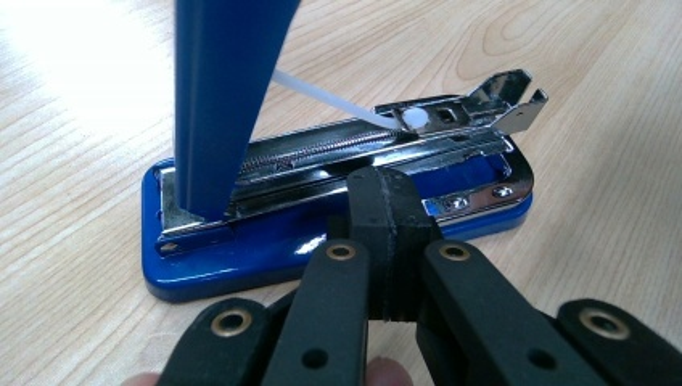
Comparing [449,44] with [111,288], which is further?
[449,44]

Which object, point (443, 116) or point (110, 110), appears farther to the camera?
point (110, 110)

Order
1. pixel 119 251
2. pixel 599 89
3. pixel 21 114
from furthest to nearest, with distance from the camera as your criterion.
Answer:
1. pixel 599 89
2. pixel 21 114
3. pixel 119 251

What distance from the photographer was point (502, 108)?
0.108 m

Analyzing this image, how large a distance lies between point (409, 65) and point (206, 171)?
5.14 inches

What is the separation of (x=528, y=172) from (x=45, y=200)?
16.9 centimetres

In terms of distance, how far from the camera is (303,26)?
191 mm

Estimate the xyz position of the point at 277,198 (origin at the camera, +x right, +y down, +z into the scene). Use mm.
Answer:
(-19, 2, 102)

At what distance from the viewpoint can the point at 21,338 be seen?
9.7cm

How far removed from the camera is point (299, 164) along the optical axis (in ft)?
0.336

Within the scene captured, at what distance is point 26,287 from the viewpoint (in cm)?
10.4

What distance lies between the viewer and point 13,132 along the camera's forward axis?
0.446ft

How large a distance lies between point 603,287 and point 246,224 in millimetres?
121

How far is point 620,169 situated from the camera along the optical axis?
5.84 inches

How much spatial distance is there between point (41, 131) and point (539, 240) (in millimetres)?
196

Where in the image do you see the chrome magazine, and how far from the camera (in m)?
[386, 137], 0.106 m

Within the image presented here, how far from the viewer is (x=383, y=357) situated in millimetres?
98

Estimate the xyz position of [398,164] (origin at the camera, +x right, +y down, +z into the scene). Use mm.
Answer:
(17, -9, 107)
